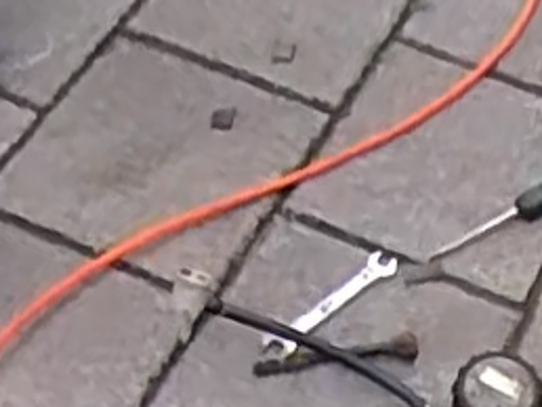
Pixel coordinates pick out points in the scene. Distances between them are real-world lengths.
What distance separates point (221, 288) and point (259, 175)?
0.139 metres

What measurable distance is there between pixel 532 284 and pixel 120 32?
0.473m

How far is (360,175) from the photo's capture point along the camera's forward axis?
115.7 cm

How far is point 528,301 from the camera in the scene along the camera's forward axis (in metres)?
1.083

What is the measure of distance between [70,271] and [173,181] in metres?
0.144

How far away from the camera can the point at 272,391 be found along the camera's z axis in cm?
101.7

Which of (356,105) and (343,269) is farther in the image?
(356,105)

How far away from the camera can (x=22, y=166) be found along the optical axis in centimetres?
116.0

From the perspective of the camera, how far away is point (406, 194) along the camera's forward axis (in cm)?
115.9

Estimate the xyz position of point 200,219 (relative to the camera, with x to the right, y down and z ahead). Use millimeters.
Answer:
(-62, 14, 1114)

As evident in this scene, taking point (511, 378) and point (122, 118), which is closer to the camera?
point (511, 378)

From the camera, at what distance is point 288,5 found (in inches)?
49.50

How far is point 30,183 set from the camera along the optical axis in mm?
1153

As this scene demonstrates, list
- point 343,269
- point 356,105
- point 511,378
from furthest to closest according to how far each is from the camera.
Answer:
point 356,105, point 343,269, point 511,378

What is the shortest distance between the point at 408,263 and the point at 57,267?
12.02 inches

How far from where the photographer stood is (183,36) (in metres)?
1.253

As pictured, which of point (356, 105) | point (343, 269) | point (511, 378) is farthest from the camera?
point (356, 105)

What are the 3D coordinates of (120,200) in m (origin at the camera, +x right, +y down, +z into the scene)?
(-0.135, -0.002, 1.139)

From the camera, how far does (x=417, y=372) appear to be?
40.38 inches

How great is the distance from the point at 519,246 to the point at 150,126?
0.365 m

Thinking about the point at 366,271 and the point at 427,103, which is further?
the point at 427,103

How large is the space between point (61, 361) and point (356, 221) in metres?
0.288

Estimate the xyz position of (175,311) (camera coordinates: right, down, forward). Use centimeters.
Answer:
(-7.8, 8.9, 102.8)
